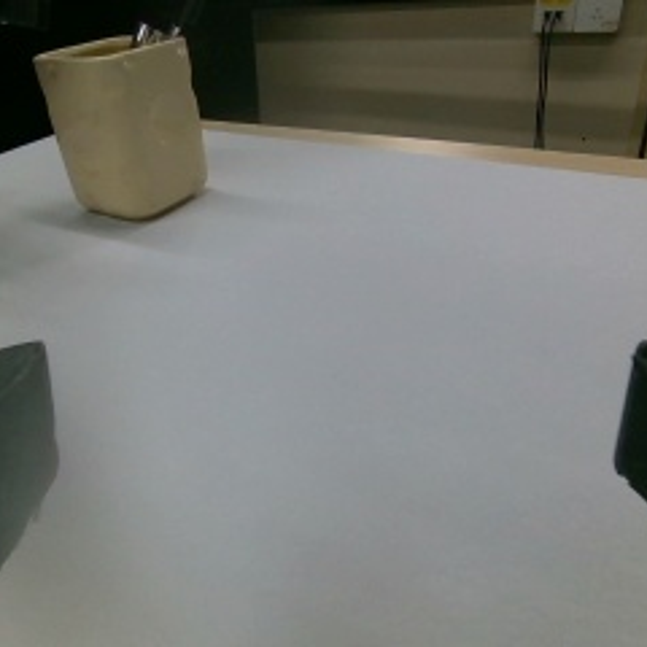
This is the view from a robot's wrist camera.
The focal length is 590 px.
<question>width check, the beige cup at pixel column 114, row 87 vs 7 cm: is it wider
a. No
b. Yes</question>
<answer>b</answer>
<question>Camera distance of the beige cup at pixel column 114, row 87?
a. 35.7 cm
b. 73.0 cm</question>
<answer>a</answer>
